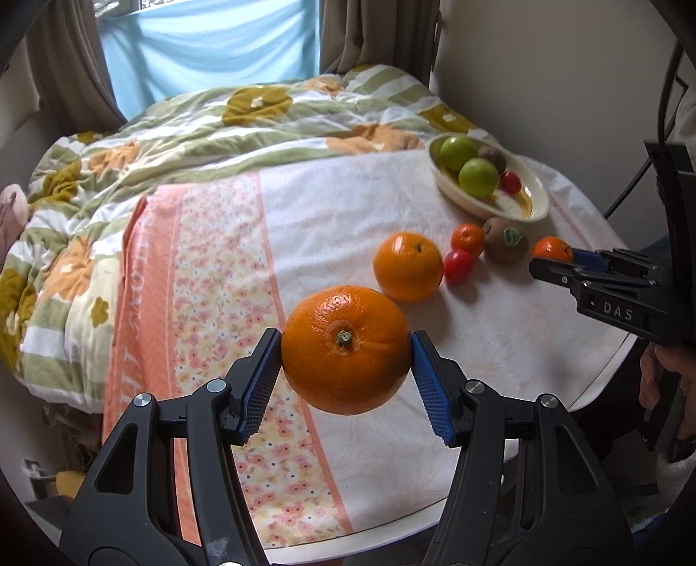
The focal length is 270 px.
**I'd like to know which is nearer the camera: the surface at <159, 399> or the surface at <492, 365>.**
the surface at <159, 399>

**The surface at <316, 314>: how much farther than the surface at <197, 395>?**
3.6 cm

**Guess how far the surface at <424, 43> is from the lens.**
99.8 cm

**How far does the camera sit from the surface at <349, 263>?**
25.7 cm

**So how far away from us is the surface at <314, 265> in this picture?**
25.3 cm

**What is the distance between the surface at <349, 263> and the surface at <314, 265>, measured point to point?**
3.4 cm

